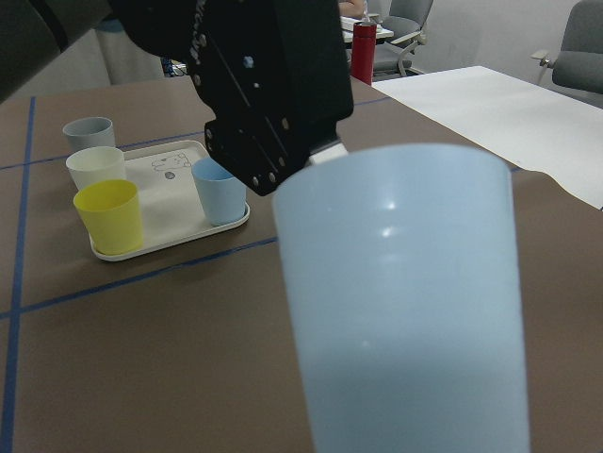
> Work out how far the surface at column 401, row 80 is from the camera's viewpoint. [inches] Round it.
59
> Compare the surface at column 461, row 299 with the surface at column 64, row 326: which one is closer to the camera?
surface at column 461, row 299
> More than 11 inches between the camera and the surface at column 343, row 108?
no
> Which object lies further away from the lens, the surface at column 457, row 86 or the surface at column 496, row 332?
surface at column 457, row 86
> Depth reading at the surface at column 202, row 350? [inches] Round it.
18
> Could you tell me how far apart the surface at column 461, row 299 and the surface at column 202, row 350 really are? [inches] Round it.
15
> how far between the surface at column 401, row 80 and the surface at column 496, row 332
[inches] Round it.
59
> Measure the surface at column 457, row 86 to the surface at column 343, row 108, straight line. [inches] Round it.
56
